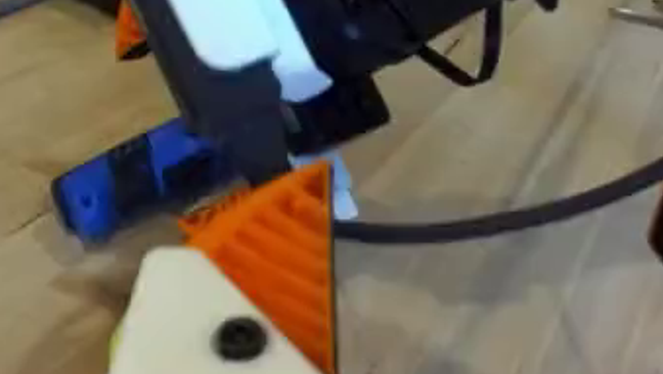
### The point at (274, 40) and the point at (525, 345): which is further from the camera?
the point at (525, 345)

### the camera and the point at (149, 204) less than 30 cm apart? Yes or no?
no

### checking depth order, the point at (437, 275) or the point at (491, 165) nearer the camera?
the point at (437, 275)

### how far away is the point at (472, 194) from the camera in this shot
Give it in cm.
48.2 cm

### I need the actual distance from the point at (491, 165) to the point at (437, 275), not the on-screen one. Give it in cm.
13.0 cm

### Is the camera more than 20 cm away from the point at (579, 373)? Yes or no?
yes

